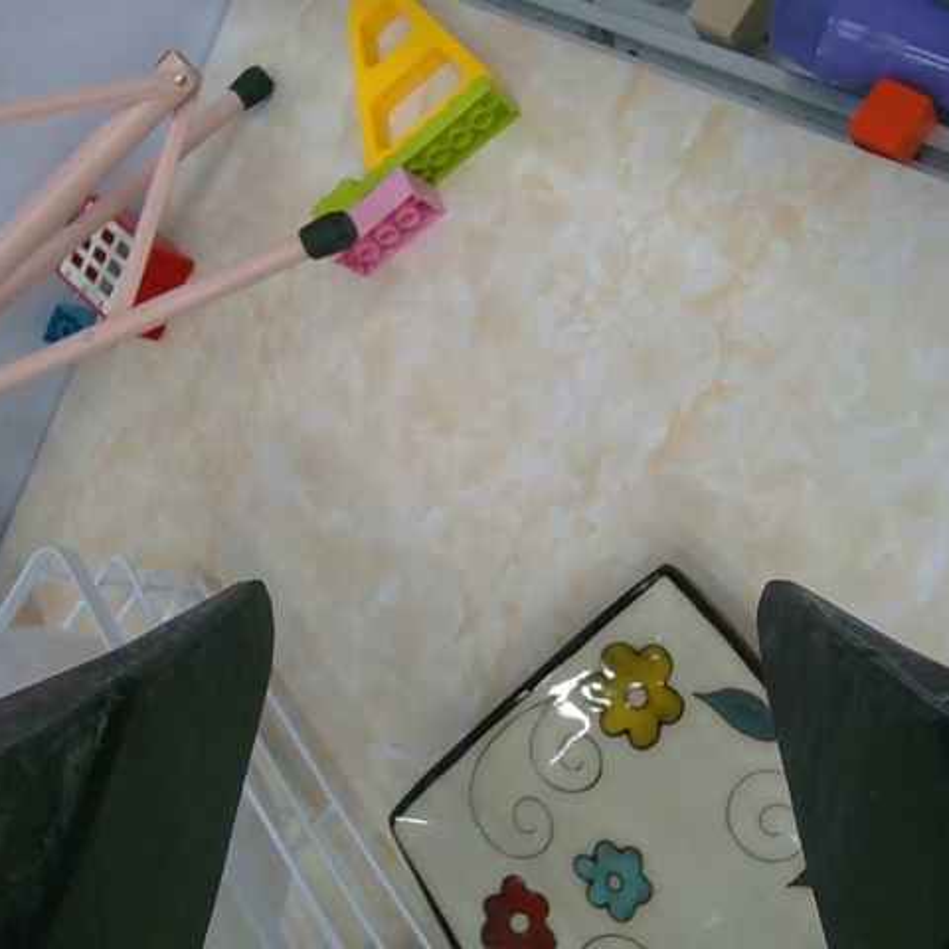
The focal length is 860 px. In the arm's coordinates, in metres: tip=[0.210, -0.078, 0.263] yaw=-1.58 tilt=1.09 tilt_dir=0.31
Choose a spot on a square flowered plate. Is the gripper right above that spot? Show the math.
Square flowered plate: at (592, 829)
Where the gripper would land: (829, 597)
Gap right in the image ≈ -0.110 m
Gap up in the image ≈ -0.108 m
Image right, in the arm's axes = (cos(yaw), sin(yaw)) = (cos(-1.58), sin(-1.58)) = (-0.009, -1.000)
Image up, in the arm's axes = (-sin(yaw), cos(yaw)) = (1.000, -0.009)
Move = gap right × image right + gap up × image up = -0.110 × (-0.009, -1.000) + (-0.108) × (1.000, -0.009) = (-0.107, 0.111) m
Goal = tip + move = (0.210, -0.078) + (-0.107, 0.111) = (0.103, 0.033) m
Distance to move = √((-0.107)² + 0.111²) = 0.154 m
Lined up (within 0.02 m)? 0.154 ≥ 0.02, so no
